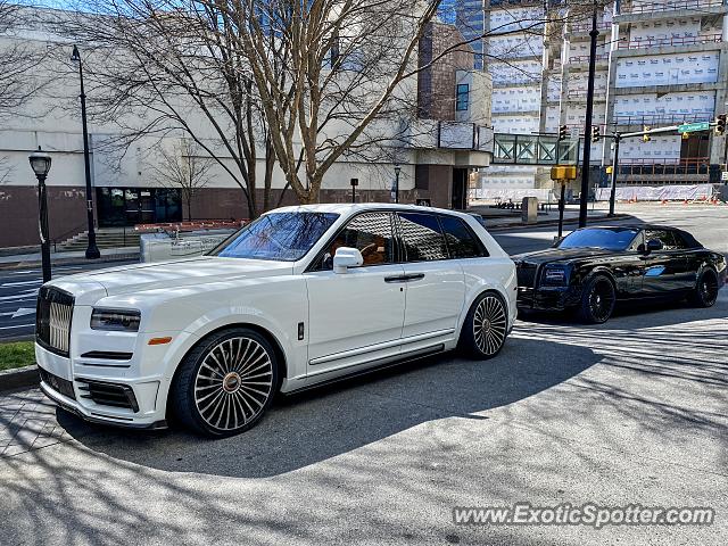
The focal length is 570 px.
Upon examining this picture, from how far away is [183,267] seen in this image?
15.8 ft

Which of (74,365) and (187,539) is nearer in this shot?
(187,539)

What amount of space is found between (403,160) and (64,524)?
126 feet

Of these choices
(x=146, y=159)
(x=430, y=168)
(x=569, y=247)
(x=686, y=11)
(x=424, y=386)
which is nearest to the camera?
(x=424, y=386)

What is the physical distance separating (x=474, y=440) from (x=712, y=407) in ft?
7.37

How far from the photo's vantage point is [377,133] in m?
36.1

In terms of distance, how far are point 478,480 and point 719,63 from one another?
75735mm

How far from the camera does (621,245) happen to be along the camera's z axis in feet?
30.5

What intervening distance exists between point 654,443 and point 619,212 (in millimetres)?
46265

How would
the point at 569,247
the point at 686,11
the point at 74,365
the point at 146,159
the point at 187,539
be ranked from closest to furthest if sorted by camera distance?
the point at 187,539 < the point at 74,365 < the point at 569,247 < the point at 146,159 < the point at 686,11

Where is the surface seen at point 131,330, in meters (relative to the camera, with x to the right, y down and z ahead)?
(-1.59, 0.39, 3.90)

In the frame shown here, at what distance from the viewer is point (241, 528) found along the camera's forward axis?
3115mm

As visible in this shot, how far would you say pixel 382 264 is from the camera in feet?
17.6

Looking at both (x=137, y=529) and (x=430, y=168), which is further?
(x=430, y=168)

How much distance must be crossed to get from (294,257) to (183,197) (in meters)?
28.1

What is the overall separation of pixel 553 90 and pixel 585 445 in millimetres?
78734

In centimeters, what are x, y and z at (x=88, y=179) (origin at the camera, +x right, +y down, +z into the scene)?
(-1135, -386, 2352)

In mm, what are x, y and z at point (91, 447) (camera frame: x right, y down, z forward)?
(-2009, 1288, 4215)

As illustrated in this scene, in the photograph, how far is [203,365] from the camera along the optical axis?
4.15 meters

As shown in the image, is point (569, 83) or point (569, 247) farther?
point (569, 83)

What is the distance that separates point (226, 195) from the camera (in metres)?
33.0

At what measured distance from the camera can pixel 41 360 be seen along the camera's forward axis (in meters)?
4.48

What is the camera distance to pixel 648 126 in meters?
65.8
